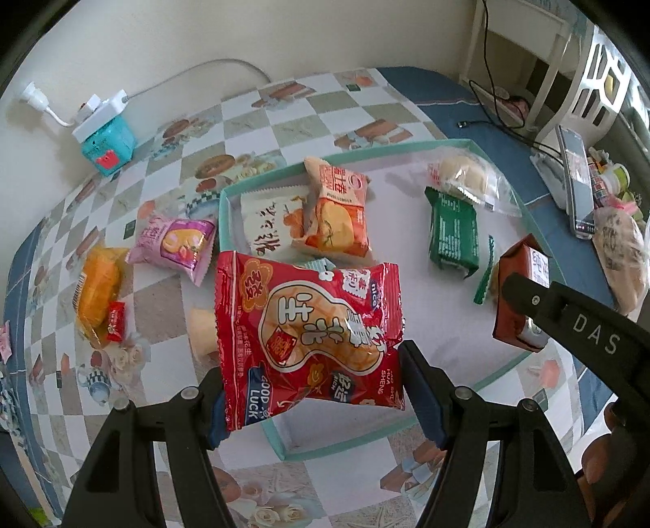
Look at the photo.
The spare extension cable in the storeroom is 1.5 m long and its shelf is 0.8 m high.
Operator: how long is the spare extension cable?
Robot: The spare extension cable is 1.5 m long.
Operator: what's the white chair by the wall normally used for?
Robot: Sitting on.
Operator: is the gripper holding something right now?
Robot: Yes, it has a red snack packet between its jaws.
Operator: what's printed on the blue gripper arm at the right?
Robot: The arm is black, not blue, and it reads DAS.
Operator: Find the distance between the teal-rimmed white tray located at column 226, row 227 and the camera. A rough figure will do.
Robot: Roughly 206 mm.
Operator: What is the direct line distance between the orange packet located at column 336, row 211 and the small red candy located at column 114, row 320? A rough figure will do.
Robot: Roughly 242 mm.
